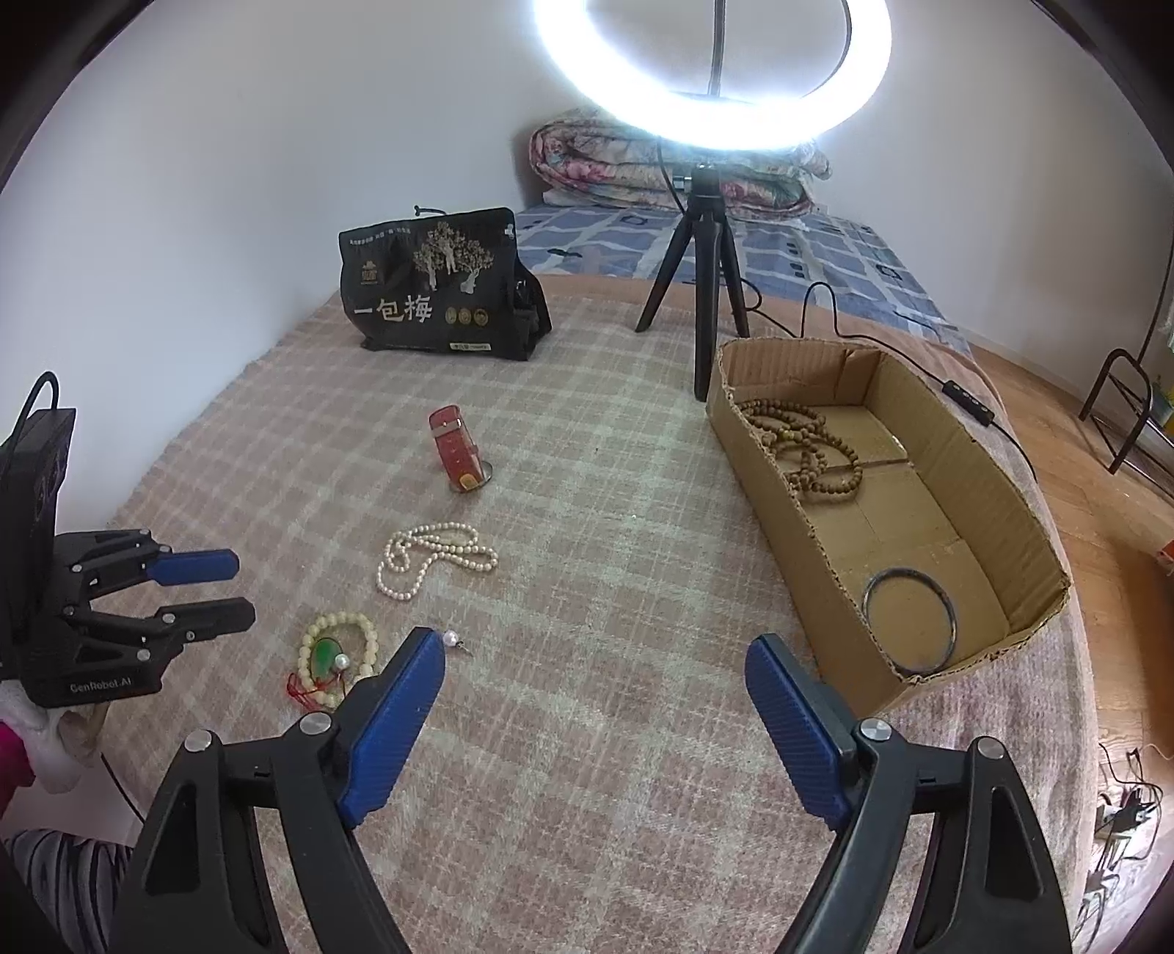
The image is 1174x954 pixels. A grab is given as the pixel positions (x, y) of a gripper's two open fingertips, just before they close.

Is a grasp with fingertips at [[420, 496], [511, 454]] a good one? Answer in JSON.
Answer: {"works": true}

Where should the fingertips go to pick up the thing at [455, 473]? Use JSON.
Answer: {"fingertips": [[429, 471], [489, 448]]}

